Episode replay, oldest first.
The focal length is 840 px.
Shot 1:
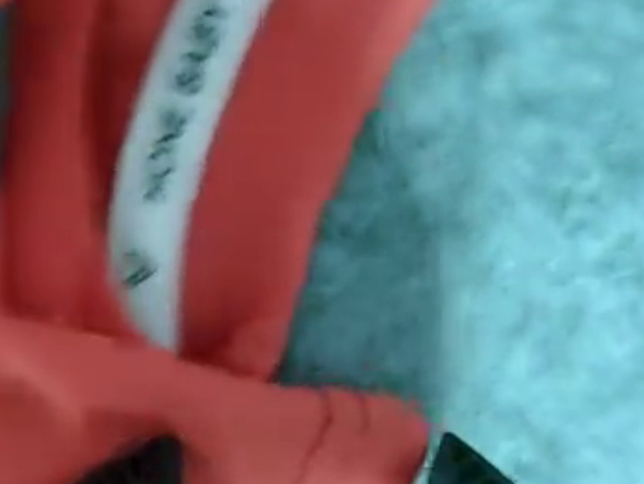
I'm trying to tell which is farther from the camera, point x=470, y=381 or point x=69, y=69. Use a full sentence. Between point x=69, y=69 and point x=470, y=381, the one that lies farther from the camera is point x=470, y=381.
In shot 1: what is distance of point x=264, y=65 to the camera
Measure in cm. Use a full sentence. The distance from the camera to point x=264, y=65 is 11.2 cm.
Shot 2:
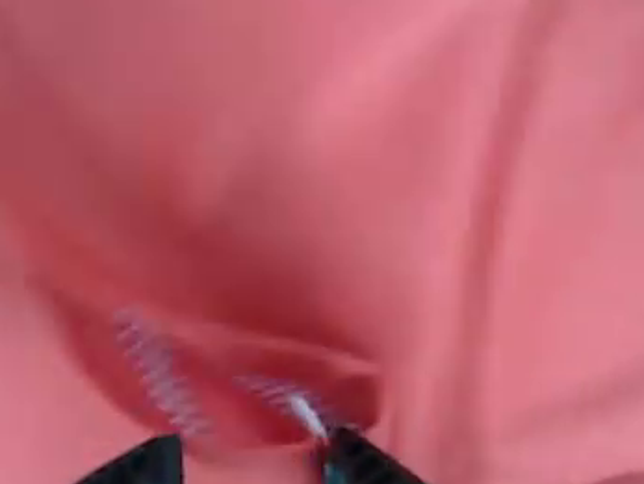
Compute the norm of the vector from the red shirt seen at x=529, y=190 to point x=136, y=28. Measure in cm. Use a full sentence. The real-world distance between the red shirt seen at x=529, y=190 and point x=136, y=28 is approximately 6.3 cm.
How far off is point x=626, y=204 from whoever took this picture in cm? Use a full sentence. Point x=626, y=204 is at a depth of 13.7 cm.
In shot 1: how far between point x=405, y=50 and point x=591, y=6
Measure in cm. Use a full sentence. The Euclidean distance from point x=405, y=50 to point x=591, y=6 measures 2.4 cm.
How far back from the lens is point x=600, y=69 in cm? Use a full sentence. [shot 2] The distance between the lens and point x=600, y=69 is 13.0 cm.
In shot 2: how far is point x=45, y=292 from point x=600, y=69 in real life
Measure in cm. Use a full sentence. Going straight from point x=600, y=69 to point x=45, y=292 covers 8.9 cm.
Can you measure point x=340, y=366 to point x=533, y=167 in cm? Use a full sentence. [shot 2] The Euclidean distance from point x=340, y=366 to point x=533, y=167 measures 4.2 cm.
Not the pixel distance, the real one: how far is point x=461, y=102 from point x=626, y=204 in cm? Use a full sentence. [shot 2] The straight-line distance between point x=461, y=102 and point x=626, y=204 is 3.2 cm.
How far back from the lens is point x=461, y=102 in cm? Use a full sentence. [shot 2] Point x=461, y=102 lies at roughly 12.7 cm from the camera.
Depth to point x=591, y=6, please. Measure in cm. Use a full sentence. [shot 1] The scene depth at point x=591, y=6 is 11.6 cm.
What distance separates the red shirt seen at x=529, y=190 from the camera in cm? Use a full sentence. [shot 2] The camera sees the red shirt seen at x=529, y=190 at a depth of 13.3 cm.
